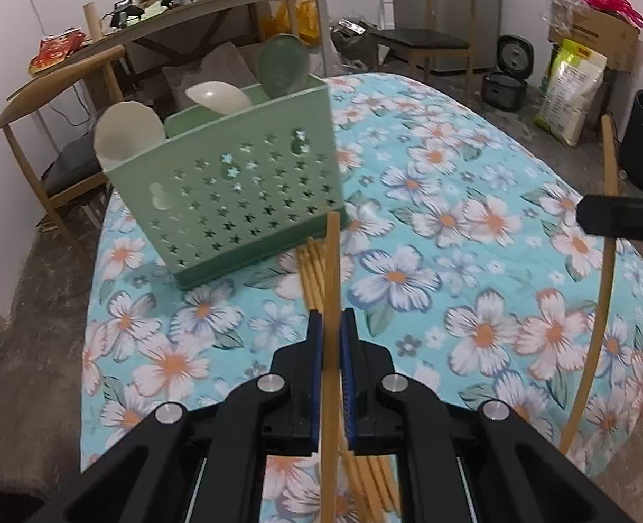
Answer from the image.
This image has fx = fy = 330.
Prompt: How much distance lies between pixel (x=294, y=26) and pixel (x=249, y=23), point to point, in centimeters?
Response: 49.9 cm

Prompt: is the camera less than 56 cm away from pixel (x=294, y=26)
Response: No

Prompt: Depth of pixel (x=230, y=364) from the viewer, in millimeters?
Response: 238 mm

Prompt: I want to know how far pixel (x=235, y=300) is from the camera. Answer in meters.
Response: 0.275 m

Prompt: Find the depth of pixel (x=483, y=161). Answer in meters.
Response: 0.344 m

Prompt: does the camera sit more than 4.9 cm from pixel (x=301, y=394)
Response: Yes

